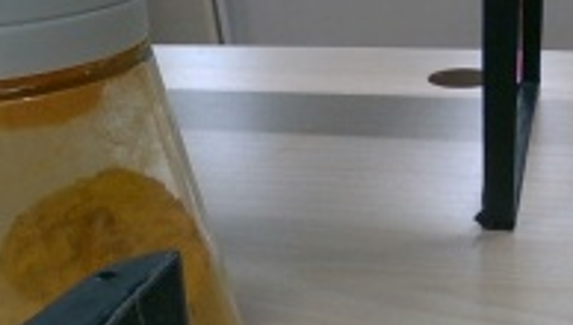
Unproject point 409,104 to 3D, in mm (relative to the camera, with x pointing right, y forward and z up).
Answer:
(88, 459, 41)

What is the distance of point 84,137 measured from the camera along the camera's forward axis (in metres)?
0.169

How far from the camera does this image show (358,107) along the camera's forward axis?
1.515ft

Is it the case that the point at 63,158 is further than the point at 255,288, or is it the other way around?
the point at 255,288

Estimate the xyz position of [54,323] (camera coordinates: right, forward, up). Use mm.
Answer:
(-25, 76, -18)

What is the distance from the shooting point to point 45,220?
0.558 feet

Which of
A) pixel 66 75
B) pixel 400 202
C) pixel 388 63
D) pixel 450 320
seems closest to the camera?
pixel 66 75

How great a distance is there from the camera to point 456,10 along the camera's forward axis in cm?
157.2

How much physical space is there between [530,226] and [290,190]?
0.130m

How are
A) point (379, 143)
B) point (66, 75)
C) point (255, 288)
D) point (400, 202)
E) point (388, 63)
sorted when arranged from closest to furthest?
1. point (66, 75)
2. point (255, 288)
3. point (400, 202)
4. point (379, 143)
5. point (388, 63)

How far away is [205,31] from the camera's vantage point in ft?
6.033

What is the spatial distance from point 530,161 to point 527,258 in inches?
4.09

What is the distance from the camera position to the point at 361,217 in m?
0.315

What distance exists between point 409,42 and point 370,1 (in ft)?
0.454

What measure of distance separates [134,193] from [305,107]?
12.00 inches

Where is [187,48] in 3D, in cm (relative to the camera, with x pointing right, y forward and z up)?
(-9.3, 68.1, 11.0)

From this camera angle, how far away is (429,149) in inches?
15.01

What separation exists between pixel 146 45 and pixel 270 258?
134mm

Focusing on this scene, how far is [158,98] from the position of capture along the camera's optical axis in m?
0.186

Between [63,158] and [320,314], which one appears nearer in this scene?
[63,158]

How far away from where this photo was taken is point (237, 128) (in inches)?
17.73

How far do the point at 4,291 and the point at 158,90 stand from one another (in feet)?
0.211

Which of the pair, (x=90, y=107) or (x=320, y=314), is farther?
(x=320, y=314)
